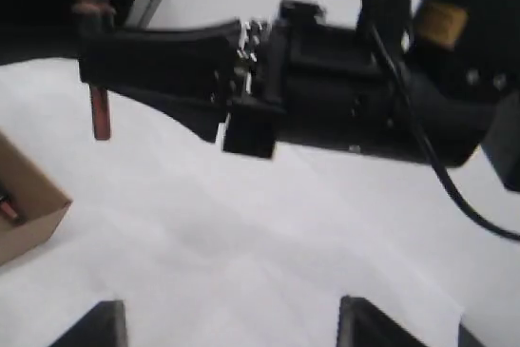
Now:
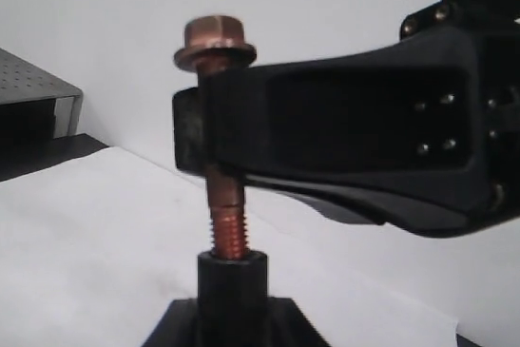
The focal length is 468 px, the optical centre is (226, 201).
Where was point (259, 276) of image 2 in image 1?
moved
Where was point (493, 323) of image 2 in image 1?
[494, 325]
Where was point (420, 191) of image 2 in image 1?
moved
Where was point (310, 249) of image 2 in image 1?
[349, 210]
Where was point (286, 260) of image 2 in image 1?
[327, 215]
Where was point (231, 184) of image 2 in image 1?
moved
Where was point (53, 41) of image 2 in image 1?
out of view
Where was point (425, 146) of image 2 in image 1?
moved
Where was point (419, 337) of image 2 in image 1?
[426, 319]
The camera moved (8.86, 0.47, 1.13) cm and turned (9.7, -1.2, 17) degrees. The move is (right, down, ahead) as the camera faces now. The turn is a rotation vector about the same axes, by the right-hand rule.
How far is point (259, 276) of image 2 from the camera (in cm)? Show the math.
In image 1: it moved, so can't triangulate
Depth ≈ 10.7 cm
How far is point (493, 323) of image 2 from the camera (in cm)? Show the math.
In image 1: (494, 325)
Lens distortion: small
Corrected for the turn = (494, 325) rotated by (-9.7, 1.2, -17) degrees = (558, 323)
Shift in x = 558 - 493 = 65 px
Pixels from centre = 558 - 226 = 332 px
Depth = (focal length · move right - pixels from centre · move ahead) / shift = (468 · 8.86 - 332 · 1.13) / 65 = (4146.48 - 375.16) / 65 = 3771.32 / 65 = 58.0 cm
